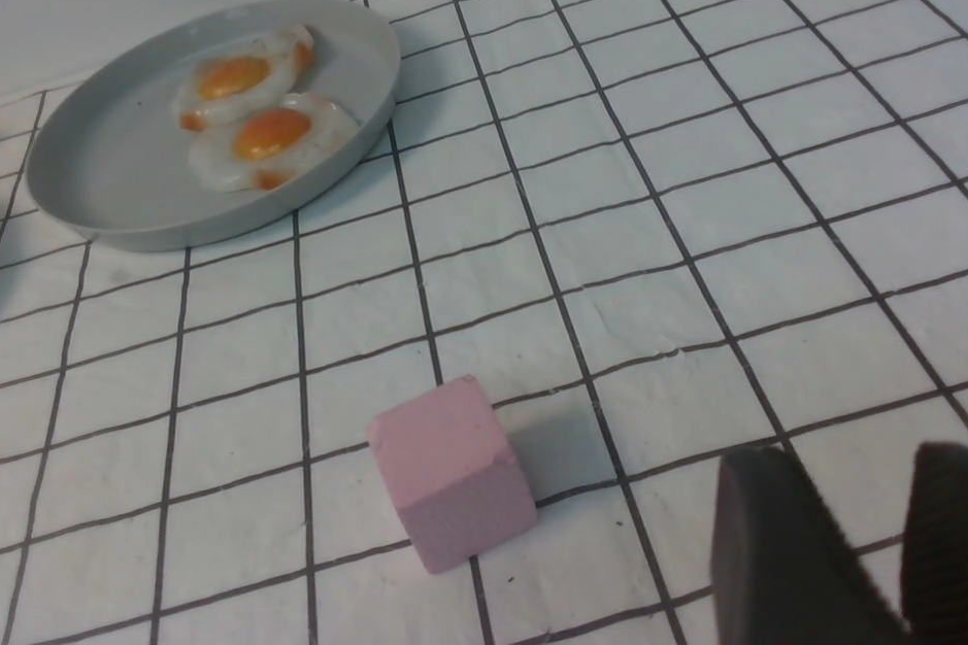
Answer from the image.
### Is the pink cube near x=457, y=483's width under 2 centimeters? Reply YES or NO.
NO

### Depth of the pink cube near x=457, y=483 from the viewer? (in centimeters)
Roughly 24 centimeters from the viewpoint.

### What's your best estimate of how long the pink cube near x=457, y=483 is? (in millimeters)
Looks like 46 millimeters.

